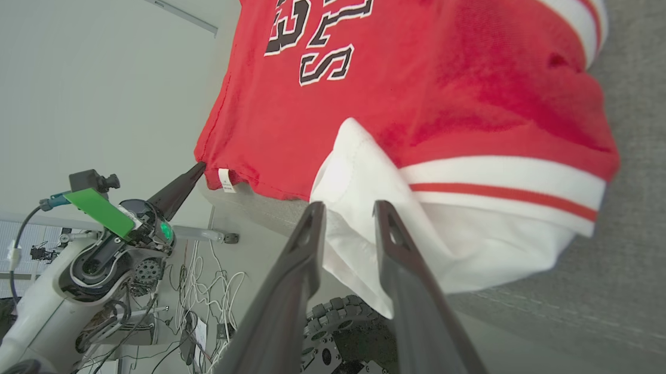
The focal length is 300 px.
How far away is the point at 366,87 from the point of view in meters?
0.17

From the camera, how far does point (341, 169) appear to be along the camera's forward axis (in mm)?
131

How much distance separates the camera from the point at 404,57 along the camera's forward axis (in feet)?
0.49

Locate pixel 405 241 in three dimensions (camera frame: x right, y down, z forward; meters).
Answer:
(0.020, 0.015, 0.082)

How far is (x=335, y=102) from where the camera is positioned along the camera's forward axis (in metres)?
0.20

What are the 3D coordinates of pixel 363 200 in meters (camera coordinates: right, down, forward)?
(0.013, 0.005, 0.121)

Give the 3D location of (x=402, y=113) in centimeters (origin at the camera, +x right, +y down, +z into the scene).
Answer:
(3.4, -3.6, 14.2)

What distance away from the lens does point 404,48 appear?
0.15 metres

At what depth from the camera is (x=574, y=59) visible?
8.1cm

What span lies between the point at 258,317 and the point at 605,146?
0.11 meters

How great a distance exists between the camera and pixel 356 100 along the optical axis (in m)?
0.18

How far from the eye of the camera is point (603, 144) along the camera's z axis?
83 millimetres

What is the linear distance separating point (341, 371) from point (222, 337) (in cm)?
81.2

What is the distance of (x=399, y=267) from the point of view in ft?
0.24
